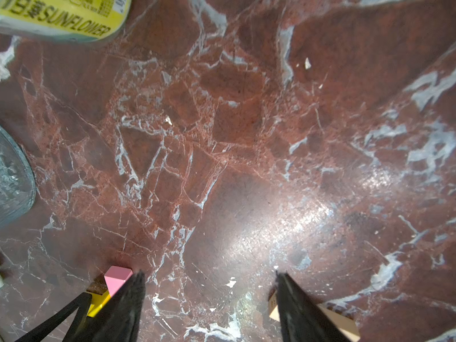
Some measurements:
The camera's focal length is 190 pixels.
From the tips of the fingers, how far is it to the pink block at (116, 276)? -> Roughly 191 millimeters
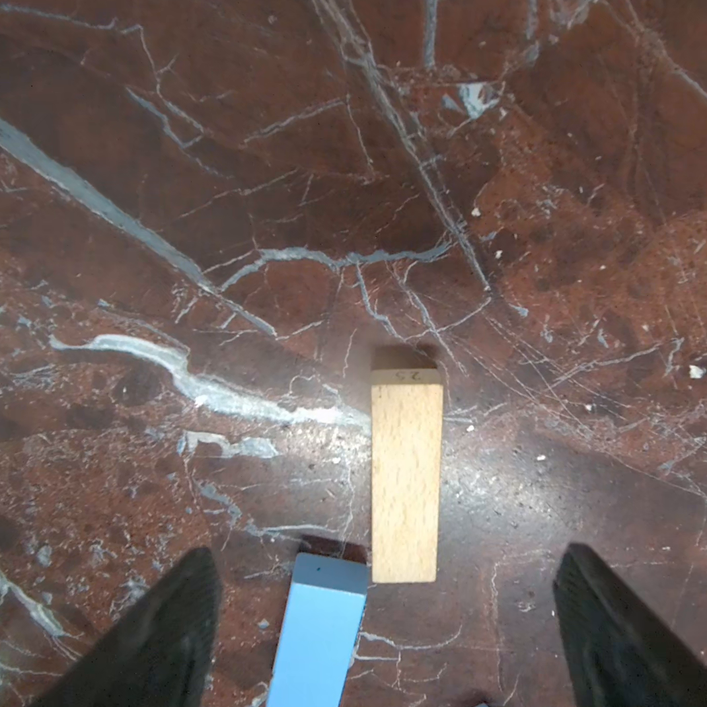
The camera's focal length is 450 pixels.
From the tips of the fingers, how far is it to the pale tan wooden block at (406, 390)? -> Roughly 61 millimeters
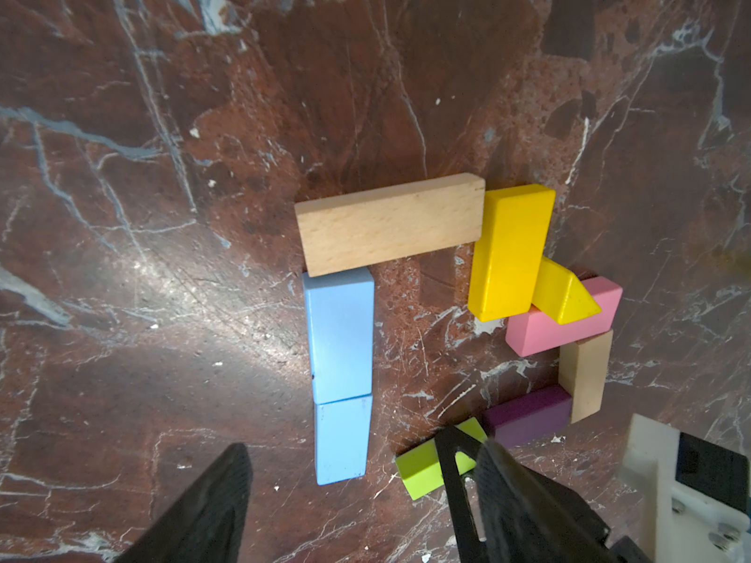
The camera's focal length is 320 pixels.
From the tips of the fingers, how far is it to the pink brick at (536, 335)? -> Roughly 126 millimeters
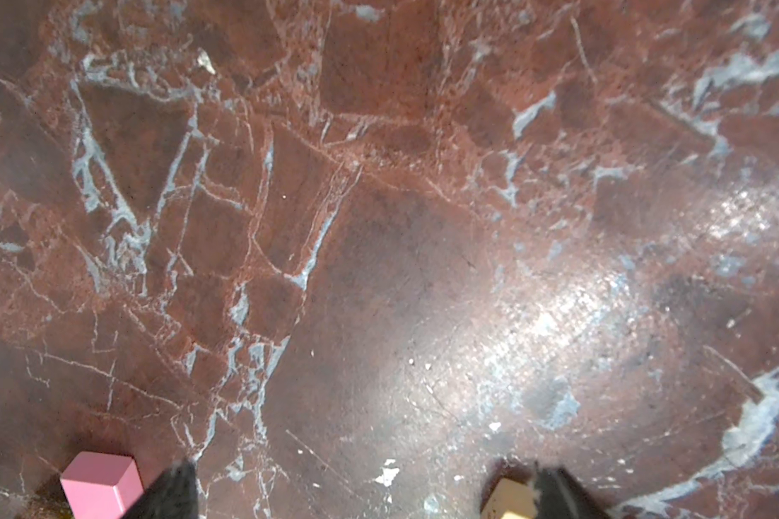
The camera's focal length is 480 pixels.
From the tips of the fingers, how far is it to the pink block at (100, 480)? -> Roughly 188 millimeters
